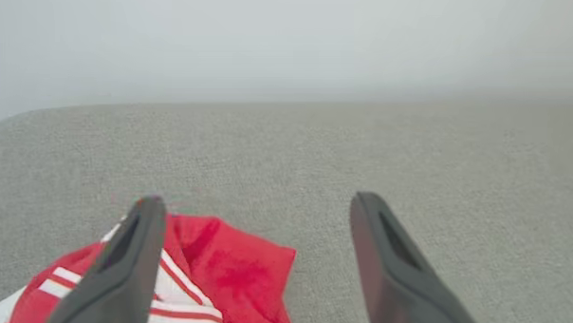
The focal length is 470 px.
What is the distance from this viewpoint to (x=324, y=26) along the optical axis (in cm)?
53.3

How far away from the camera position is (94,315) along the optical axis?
0.072 metres

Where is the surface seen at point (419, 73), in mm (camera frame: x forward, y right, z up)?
(593, 160, 105)

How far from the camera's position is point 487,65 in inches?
23.56

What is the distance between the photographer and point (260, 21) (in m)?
0.518

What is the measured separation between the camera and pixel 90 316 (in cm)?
7.2

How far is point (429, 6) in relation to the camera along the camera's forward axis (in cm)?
53.0

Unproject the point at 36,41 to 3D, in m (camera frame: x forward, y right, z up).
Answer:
(0.495, -0.272, 0.133)

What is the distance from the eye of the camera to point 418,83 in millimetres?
606

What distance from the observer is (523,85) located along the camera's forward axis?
0.629 meters

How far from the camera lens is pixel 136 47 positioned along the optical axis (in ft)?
1.710

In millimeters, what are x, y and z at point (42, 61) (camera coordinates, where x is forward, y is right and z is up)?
(515, -276, 116)
